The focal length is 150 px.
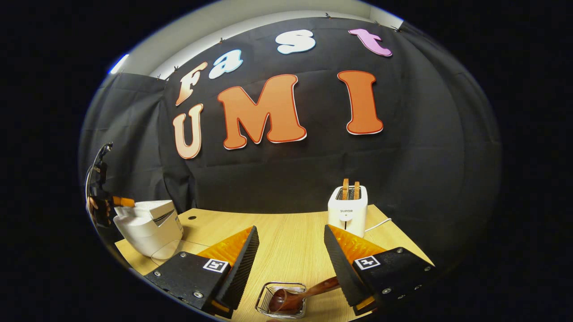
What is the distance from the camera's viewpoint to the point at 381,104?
16.65 inches

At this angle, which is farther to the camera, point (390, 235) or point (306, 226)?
point (306, 226)

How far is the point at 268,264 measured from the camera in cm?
31.2

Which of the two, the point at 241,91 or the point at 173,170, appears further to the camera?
the point at 173,170

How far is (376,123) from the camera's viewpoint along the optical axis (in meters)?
0.446

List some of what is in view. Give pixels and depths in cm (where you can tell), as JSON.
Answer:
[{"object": "wooden table", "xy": [286, 241], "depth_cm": 43.0}, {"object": "dark wooden spoon", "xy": [295, 297]}, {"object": "white toaster", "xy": [347, 214], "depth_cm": 34.4}, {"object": "small wire chopstick holder", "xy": [265, 300]}, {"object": "cooker", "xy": [150, 225]}]

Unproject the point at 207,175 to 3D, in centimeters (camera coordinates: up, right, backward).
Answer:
(-6.4, -41.2, -65.9)

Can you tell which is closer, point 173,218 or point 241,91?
point 173,218

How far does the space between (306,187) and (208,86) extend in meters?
0.749

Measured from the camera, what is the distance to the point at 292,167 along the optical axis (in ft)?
1.835

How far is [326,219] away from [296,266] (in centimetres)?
28.2

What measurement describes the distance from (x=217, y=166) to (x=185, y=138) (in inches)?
11.85

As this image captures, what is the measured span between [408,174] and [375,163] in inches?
6.65

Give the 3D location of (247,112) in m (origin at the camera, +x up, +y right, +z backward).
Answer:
(0.238, -0.163, -0.532)

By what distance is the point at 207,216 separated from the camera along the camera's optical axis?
669 mm

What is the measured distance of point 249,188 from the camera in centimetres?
62.6

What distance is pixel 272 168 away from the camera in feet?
1.894

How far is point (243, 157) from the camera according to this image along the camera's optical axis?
23.21 inches
